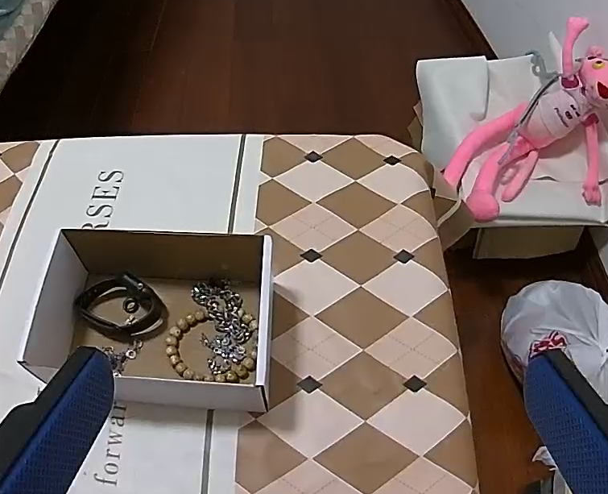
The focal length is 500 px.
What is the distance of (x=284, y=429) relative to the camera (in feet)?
1.195

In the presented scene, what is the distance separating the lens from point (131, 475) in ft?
1.109

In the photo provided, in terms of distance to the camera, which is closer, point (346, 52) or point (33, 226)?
point (33, 226)

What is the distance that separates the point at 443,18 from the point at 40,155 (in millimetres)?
1424

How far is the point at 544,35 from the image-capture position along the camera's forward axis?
974 mm

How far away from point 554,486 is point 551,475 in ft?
0.127

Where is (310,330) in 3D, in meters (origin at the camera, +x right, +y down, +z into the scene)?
(0.005, 0.070, 0.411)

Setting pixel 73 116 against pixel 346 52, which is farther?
pixel 346 52

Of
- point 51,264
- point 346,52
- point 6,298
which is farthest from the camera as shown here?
point 346,52

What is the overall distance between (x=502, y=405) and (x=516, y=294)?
0.675 feet

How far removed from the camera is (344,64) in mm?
1343

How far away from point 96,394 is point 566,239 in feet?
3.076

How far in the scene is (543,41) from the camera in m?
0.984

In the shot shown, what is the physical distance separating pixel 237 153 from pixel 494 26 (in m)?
1.071

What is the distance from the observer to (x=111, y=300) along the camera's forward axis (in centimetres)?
41.9

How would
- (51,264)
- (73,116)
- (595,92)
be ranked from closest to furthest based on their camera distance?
(51,264) < (595,92) < (73,116)

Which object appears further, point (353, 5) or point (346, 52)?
point (353, 5)

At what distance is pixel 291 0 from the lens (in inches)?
60.87

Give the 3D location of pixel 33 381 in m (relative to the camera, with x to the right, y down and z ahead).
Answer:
(-0.233, 0.119, 0.374)

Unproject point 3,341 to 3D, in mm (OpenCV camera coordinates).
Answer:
(-275, 91, 392)

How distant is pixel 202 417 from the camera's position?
368 millimetres

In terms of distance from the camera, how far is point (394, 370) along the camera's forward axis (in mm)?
391

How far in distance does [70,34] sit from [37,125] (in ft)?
1.509
